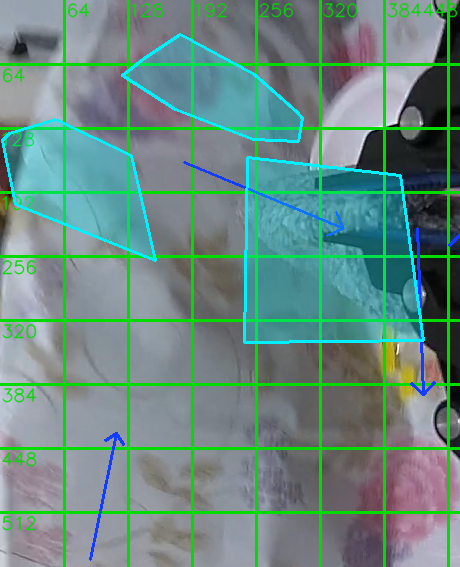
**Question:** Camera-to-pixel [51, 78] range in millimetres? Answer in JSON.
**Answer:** {"result_mm": 356}

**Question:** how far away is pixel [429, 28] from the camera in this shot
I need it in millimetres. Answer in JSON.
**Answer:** {"result_mm": 335}

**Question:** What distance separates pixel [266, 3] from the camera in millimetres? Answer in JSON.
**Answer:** {"result_mm": 421}

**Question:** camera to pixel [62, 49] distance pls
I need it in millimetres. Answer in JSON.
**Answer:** {"result_mm": 367}

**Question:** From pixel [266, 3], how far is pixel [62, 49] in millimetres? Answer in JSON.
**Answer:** {"result_mm": 258}

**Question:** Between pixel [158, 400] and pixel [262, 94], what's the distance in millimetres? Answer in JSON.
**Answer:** {"result_mm": 308}

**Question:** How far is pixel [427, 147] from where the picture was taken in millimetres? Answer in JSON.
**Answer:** {"result_mm": 67}

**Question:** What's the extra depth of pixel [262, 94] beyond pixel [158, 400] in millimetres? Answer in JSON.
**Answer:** {"result_mm": 117}

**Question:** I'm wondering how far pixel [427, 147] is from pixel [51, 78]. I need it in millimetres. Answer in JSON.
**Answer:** {"result_mm": 410}

